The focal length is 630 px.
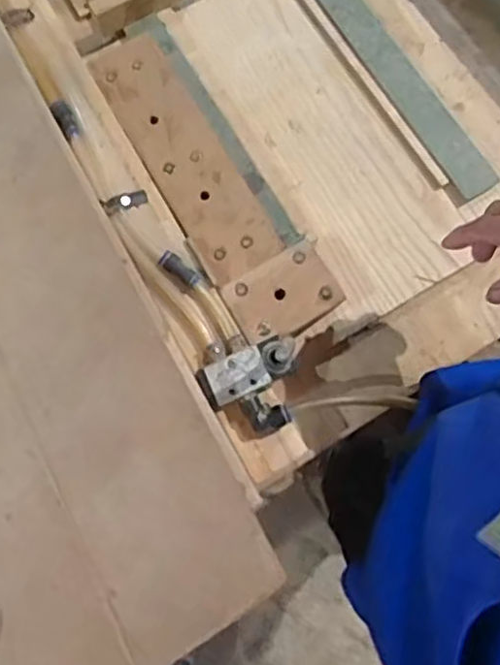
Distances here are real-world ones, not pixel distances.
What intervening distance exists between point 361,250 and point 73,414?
0.34m

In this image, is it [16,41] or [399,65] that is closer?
[16,41]

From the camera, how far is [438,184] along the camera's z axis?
2.233 ft

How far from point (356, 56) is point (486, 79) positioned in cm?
16.2

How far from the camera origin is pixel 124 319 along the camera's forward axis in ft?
1.70

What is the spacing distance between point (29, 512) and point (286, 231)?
35.2 centimetres

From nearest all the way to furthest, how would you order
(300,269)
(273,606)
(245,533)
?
1. (245,533)
2. (300,269)
3. (273,606)

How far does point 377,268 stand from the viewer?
2.220 ft

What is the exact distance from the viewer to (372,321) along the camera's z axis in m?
0.68

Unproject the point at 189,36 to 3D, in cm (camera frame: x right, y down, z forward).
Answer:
(-7.1, -35.1, 68.7)

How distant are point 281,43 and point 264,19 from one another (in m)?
0.04

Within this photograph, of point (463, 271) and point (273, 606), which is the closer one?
point (463, 271)

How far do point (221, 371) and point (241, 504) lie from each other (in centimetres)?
11.3

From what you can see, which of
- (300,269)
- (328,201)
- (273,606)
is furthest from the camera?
(273,606)

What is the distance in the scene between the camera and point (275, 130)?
0.69 metres

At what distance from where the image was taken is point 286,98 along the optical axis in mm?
692

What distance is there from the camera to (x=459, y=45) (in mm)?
715

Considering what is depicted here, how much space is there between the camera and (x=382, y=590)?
0.53 metres

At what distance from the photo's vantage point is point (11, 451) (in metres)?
0.50

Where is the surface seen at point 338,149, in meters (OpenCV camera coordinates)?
(0.100, -0.207, 0.686)

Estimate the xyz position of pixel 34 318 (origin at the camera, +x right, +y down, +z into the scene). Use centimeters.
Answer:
(-17.5, -1.4, 51.5)

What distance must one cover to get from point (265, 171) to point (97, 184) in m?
0.19

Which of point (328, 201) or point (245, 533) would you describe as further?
point (328, 201)
